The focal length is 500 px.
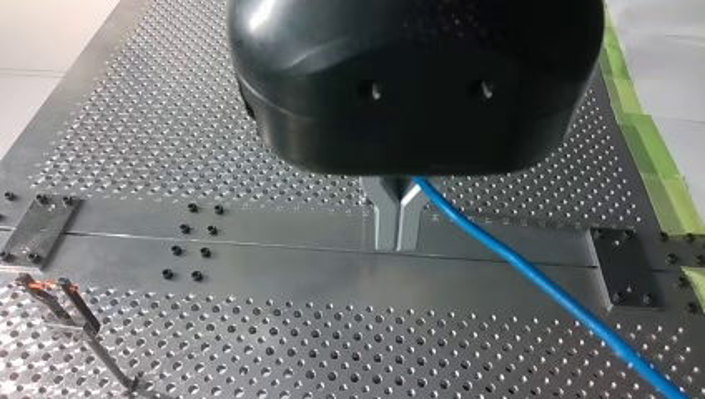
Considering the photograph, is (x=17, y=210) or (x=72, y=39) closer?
(x=17, y=210)

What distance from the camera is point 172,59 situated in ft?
2.52

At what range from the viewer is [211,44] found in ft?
2.61

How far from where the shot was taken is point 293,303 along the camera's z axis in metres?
0.50

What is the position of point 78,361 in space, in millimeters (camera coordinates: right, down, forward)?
(-252, 132, 458)

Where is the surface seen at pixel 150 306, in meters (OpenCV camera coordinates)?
(-0.203, 0.089, 0.495)

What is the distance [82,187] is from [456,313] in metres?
0.45

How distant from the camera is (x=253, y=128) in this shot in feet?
2.20

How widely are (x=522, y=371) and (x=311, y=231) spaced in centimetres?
25.6

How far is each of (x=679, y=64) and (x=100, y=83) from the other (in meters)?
0.88

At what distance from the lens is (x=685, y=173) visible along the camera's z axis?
62.8cm

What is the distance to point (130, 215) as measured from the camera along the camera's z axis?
0.57 m

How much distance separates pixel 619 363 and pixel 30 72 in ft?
6.98

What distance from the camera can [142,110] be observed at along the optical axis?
0.69 metres

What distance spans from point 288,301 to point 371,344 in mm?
94

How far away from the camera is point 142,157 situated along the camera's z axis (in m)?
0.63

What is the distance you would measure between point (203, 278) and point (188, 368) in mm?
96

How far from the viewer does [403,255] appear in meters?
0.54

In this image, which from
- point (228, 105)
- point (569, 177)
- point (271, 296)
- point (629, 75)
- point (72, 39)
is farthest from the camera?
point (72, 39)

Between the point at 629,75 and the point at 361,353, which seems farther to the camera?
the point at 629,75

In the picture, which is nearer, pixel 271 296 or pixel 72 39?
pixel 271 296

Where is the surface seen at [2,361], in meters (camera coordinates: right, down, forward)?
(-0.322, 0.132, 0.456)

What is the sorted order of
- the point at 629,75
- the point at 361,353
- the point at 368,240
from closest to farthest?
the point at 361,353
the point at 368,240
the point at 629,75
